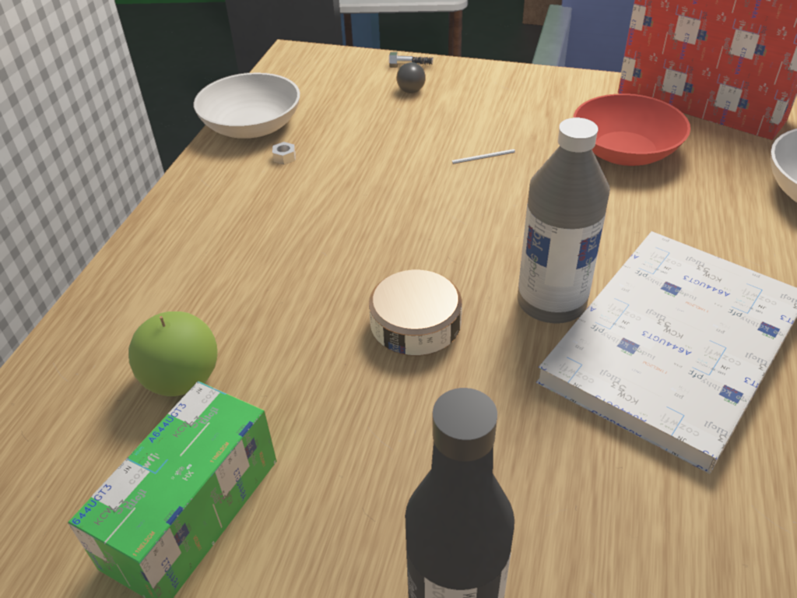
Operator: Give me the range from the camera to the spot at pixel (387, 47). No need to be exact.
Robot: 3.11 metres
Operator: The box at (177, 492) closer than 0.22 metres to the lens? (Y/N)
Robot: N
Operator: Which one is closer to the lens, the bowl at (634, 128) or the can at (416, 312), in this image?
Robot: the can
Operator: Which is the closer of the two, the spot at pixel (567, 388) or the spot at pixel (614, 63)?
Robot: the spot at pixel (567, 388)
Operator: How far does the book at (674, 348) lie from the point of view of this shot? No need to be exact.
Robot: 0.66 metres
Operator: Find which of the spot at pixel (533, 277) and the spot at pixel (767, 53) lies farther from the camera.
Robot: the spot at pixel (767, 53)
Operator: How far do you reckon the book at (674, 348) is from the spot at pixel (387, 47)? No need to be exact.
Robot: 2.69 metres
